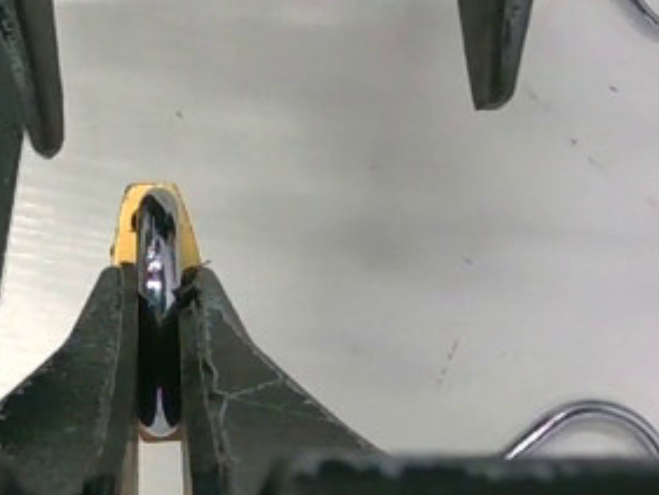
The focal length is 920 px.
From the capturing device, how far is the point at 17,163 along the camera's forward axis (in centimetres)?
26.6

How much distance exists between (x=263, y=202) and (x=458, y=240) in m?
0.058

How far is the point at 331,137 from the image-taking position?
27.2cm

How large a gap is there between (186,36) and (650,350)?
0.163 m

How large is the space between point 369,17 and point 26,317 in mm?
134

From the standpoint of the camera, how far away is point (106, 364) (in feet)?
0.325

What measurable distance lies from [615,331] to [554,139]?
5.8cm

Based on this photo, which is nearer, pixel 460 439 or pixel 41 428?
pixel 41 428

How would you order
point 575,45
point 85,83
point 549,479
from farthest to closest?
point 575,45 > point 85,83 > point 549,479

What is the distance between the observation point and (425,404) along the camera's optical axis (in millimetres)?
272

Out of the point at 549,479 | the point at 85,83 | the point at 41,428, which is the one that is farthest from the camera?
the point at 85,83

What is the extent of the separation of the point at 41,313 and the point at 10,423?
0.179 meters

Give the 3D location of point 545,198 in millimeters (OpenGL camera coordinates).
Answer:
(62, 15, -282)

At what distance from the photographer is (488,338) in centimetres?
27.6

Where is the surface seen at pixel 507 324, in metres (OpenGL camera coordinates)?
(0.050, -0.022, -0.278)

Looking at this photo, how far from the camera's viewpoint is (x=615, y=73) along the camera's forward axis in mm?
289

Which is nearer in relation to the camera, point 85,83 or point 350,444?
point 350,444

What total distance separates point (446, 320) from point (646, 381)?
60 millimetres

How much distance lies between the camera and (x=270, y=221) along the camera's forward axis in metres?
0.267

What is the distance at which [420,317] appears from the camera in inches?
10.75

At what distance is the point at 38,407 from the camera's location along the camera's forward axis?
8.7 centimetres

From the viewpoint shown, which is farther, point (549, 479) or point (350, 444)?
point (350, 444)

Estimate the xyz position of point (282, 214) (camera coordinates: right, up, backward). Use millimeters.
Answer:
(-14, 10, -268)
